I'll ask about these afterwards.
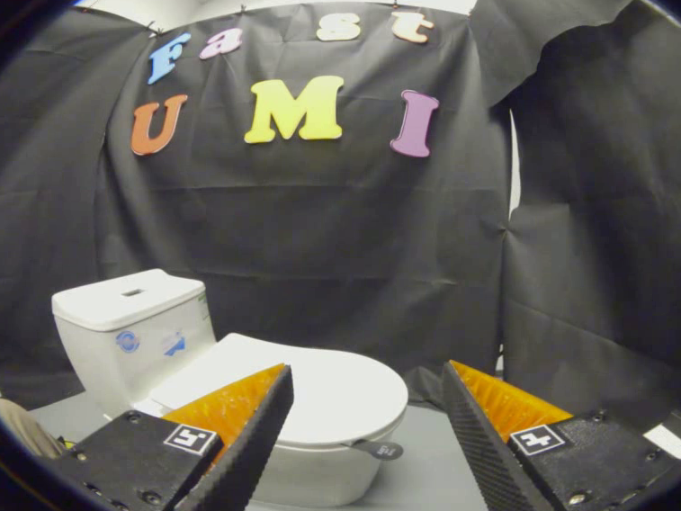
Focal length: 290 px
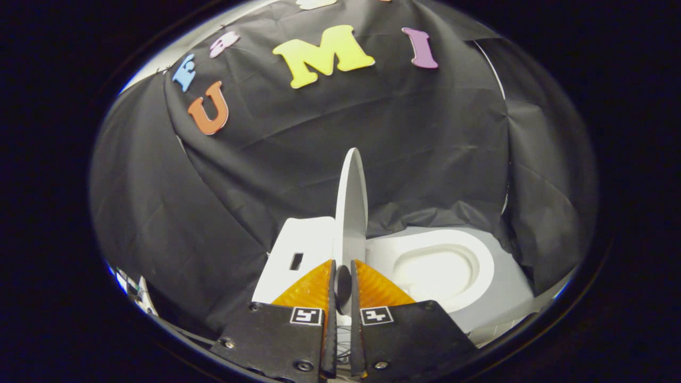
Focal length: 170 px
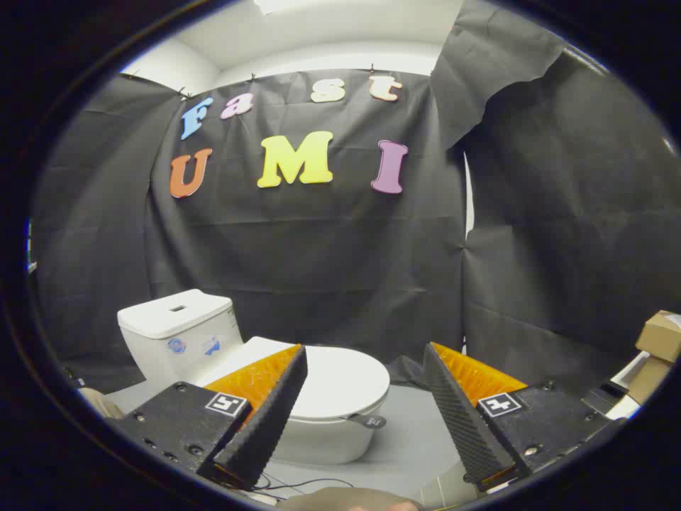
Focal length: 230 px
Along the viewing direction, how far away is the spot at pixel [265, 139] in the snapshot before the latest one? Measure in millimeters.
About 806 mm.
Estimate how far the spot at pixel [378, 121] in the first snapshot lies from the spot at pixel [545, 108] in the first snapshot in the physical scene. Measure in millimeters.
My estimate is 611 mm.
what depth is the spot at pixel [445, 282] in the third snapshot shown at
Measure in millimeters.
The depth is 955 mm.
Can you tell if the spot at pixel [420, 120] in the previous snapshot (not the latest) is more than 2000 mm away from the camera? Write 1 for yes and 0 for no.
0
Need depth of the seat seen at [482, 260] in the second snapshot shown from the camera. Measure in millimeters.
Close to 360 mm.
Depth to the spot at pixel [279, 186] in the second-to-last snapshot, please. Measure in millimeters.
Its depth is about 1024 mm.
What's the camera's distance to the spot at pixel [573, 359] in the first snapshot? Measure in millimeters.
525 mm, roughly.
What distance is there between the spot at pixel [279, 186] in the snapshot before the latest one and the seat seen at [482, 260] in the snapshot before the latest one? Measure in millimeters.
I get 1106 mm.
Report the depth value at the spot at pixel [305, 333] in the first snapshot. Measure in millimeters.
The depth is 1139 mm.
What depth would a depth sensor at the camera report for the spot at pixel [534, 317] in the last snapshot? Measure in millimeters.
About 492 mm.
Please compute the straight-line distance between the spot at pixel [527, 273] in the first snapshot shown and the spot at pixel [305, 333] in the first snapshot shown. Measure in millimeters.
That's roughly 868 mm.
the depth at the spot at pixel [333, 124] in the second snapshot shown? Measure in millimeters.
751 mm or so.
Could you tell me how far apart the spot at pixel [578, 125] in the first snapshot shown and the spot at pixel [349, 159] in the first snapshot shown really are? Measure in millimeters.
I'd say 790 mm.
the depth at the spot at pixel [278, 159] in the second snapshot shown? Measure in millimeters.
That's 891 mm.
